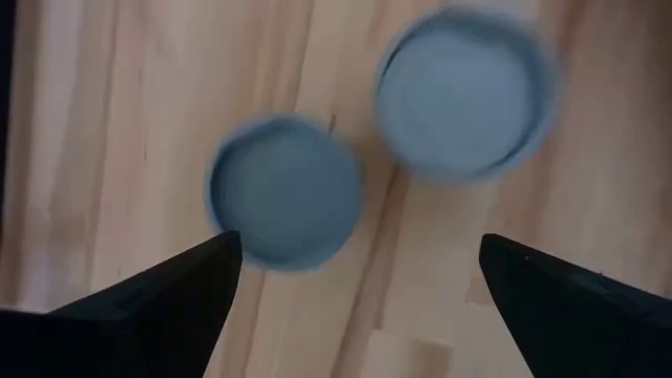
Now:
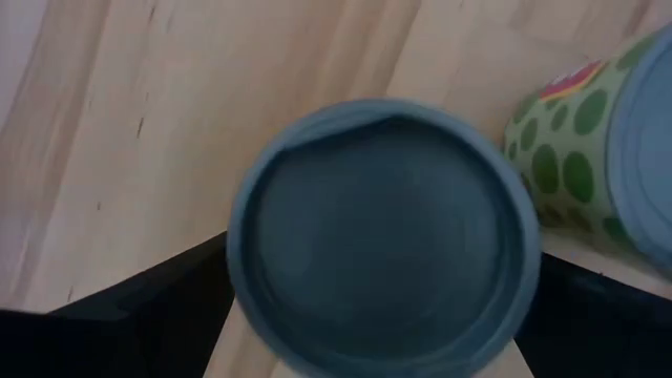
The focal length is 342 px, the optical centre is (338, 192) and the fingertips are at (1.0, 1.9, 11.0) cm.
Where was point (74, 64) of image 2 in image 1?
[96, 119]
